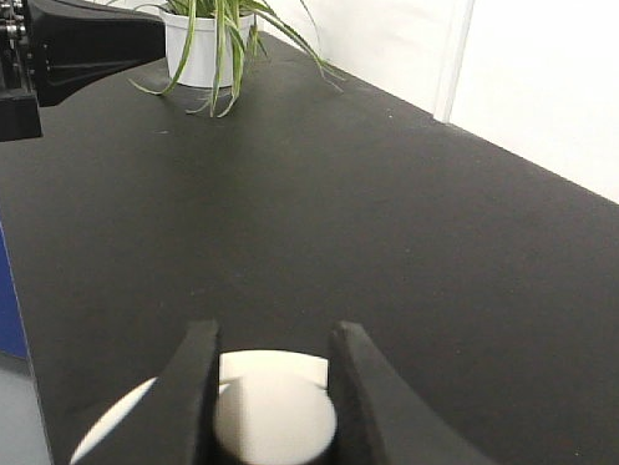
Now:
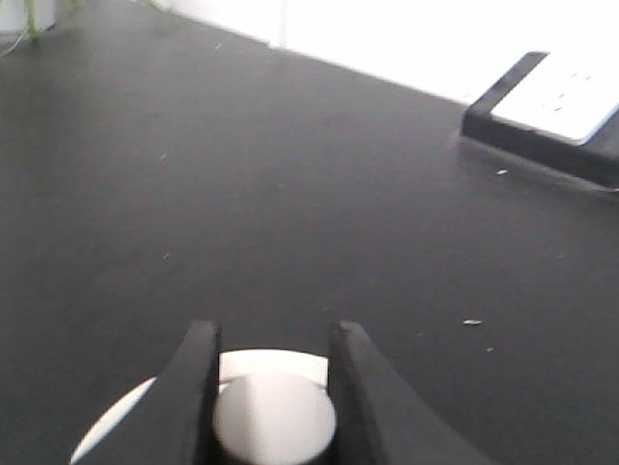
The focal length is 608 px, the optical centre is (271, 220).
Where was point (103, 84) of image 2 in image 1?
[319, 159]
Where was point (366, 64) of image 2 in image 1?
[531, 154]
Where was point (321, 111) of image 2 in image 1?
[509, 207]
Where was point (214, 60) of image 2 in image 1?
[395, 135]
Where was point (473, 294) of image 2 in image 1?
out of view
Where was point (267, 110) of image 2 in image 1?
[464, 202]
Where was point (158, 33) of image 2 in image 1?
[331, 94]
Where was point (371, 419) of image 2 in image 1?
on the gripper
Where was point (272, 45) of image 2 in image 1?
[435, 118]
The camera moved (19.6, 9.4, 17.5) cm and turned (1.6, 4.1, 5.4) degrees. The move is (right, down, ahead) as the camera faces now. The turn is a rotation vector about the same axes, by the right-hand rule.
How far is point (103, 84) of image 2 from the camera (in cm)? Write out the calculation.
In image 1: (319, 159)
Lens distortion: small
Corrected for the turn = (319, 159) rotated by (-1.6, -4.1, -5.4) degrees = (270, 174)
Shift in x = 270 − 103 = 167 px
Pixels from centre = 270 − 271 = -1 px
Depth = (focal length × move right − pixels from centre × move ahead) ÷ shift = (608 × 19.6 − (-1) × 17.5) ÷ 167 = (11916.8 − (-17.5)) ÷ 167 = 11934.3 ÷ 167 = 71.5 cm
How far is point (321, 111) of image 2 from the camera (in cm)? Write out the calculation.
In image 1: (509, 207)
Lens distortion: small
Corrected for the turn = (509, 207) rotated by (-1.6, -4.1, -5.4) degrees = (459, 204)
Shift in x = 459 − 321 = 138 px
Pixels from centre = 459 − 271 = 188 px
Depth = (focal length × move right − pixels from centre × move ahead) ÷ shift = (608 × 19.6 − 188 × 17.5) ÷ 138 = (11916.8 − 3290) ÷ 138 = 8626.8 ÷ 138 = 62.5 cm
